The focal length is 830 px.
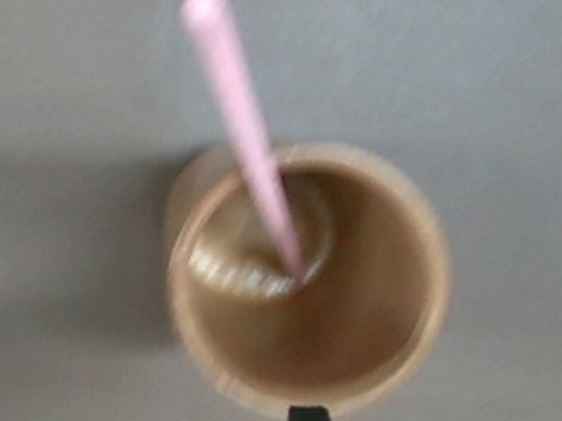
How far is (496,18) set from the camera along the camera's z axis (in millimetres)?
366

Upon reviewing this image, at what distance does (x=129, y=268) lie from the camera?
0.359 m

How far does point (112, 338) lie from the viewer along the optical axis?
14.23 inches

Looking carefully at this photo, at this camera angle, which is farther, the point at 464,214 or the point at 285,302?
the point at 464,214

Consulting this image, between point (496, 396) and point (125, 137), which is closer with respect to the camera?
point (125, 137)

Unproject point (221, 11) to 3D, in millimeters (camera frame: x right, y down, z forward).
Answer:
(-26, -85, 348)

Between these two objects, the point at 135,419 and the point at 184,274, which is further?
the point at 135,419

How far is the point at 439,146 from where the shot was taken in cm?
37.1

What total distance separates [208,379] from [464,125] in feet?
0.520

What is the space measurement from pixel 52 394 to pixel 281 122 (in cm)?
15.5

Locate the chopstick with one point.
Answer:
[240, 122]

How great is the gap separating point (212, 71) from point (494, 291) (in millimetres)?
159

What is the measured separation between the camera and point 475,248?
0.379 m

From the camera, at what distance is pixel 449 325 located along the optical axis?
383 millimetres

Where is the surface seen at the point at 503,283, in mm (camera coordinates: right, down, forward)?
(97, 31, 383)

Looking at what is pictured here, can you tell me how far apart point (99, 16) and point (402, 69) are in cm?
13.3

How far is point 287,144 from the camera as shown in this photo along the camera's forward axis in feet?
1.185

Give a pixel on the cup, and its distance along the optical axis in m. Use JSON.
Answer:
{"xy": [310, 276], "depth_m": 0.353}

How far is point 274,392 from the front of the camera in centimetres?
26.3
